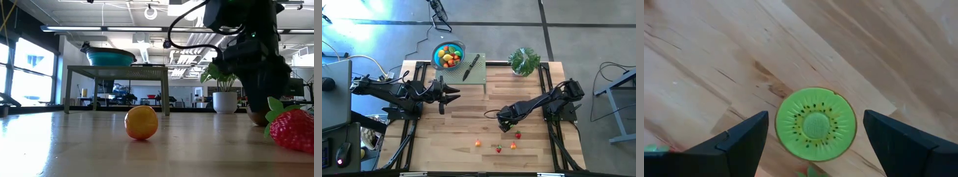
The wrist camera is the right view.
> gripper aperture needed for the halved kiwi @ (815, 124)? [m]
0.049
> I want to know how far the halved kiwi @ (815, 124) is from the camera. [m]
0.098
